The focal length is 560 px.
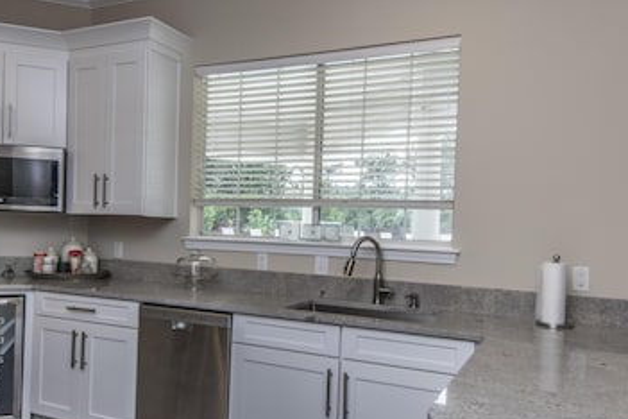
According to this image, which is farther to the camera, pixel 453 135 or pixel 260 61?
pixel 260 61

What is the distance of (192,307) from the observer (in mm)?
2806

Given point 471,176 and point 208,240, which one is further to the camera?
point 208,240

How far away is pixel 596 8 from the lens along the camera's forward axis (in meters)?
2.59

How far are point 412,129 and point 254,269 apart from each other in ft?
4.04

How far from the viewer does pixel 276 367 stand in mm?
2622

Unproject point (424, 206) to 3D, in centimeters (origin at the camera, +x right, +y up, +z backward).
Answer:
(59, 1, -296)

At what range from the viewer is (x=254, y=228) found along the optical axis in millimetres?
3470

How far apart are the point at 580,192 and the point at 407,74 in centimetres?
108

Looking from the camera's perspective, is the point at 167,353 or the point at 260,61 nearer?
the point at 167,353

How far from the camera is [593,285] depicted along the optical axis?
2535 millimetres

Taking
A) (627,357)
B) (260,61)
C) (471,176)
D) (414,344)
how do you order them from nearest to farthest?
(627,357) < (414,344) < (471,176) < (260,61)

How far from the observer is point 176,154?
11.9ft

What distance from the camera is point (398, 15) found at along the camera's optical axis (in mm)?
3028

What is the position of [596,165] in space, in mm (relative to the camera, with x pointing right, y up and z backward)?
(1305, 198, -2565)

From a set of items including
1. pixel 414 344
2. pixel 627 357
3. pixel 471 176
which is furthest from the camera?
pixel 471 176

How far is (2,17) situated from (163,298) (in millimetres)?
2438

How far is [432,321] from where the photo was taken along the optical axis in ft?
8.42

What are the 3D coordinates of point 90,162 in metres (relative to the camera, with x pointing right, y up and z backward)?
(-1.43, 0.30, -3.59)

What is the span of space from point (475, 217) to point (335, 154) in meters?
0.88

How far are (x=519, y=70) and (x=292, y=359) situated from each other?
1.77m

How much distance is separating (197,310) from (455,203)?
1.43 metres

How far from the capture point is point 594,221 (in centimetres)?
256
